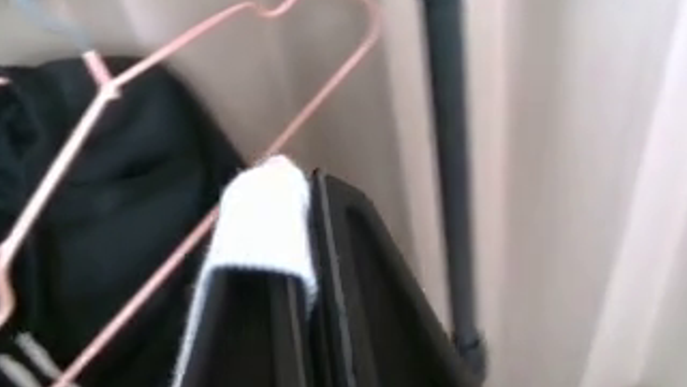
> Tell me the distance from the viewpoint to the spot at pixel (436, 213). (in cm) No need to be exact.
around 77 centimeters
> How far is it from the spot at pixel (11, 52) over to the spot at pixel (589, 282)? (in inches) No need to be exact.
around 28 inches
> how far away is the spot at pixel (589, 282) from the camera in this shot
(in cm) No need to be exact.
around 91 centimeters
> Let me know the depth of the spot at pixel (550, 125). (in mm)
around 733 millimeters
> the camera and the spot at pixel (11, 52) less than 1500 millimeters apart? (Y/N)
Y
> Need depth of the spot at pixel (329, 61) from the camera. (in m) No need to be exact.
around 0.65 meters
